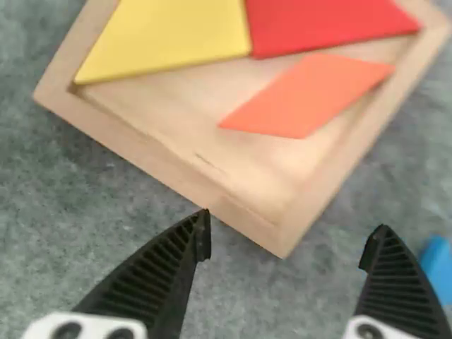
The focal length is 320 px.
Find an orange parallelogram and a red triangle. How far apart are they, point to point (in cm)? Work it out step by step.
Orange parallelogram: at (307, 92), depth: about 13.0 cm
Red triangle: at (318, 21), depth: about 12.2 cm
Offset in the image plane: about 2.5 cm
Depth offset = 13.0 - 12.2 = 0.8 cm
Total distance = sqrt(offset in the image plane^2 + depth offset^2) = sqrt(2.5^2 + 0.8^2) = 2.6 cm
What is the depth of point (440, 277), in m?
0.145
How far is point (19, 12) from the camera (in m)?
0.123
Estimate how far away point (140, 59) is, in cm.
12.0
